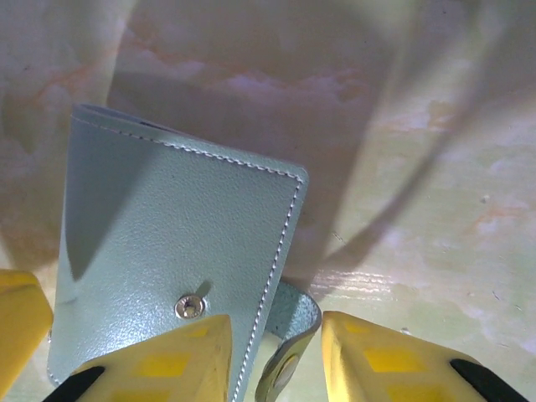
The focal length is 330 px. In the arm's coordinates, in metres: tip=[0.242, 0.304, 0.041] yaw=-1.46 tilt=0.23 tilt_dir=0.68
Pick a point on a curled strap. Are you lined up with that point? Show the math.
Curled strap: pixel (293, 322)
Where the gripper would land: (284, 286)
Gap right in the picture ≈ 0.004 m
Gap up in the picture ≈ -0.012 m
Picture right, in the arm's axes = (cos(yaw), sin(yaw)) = (cos(-1.46), sin(-1.46)) = (0.111, -0.994)
Picture up, in the arm's axes = (-sin(yaw), cos(yaw)) = (0.994, 0.111)
Move = gap right × picture right + gap up × picture up = 0.004 × (0.111, -0.994) + (-0.012) × (0.994, 0.111) = (-0.011, -0.005) m
Target = tip + move = (0.242, 0.304) + (-0.011, -0.005) = (0.231, 0.299) m
Distance to move = √((-0.011)² + (-0.005)²) = 0.012 m
Lined up (within 0.02 m)? 0.012 < 0.02, so yes
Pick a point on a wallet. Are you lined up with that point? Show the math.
Wallet: pixel (176, 226)
Where the gripper would land: (284, 286)
Gap right in the picture ≈ -0.030 m
Gap up in the picture ≈ 0.028 m
Picture right, in the arm's axes = (cos(yaw), sin(yaw)) = (cos(-1.46), sin(-1.46)) = (0.111, -0.994)
Picture up, in the arm's axes = (-sin(yaw), cos(yaw)) = (0.994, 0.111)
Move = gap right × picture right + gap up × picture up = -0.030 × (0.111, -0.994) + 0.028 × (0.994, 0.111) = (0.025, 0.033) m
Target = tip + move = (0.242, 0.304) + (0.025, 0.033) = (0.267, 0.337) m
Distance to move = √(0.025² + 0.033²) = 0.041 m
Lined up (within 0.02 m)? 0.041 ≥ 0.02, so no
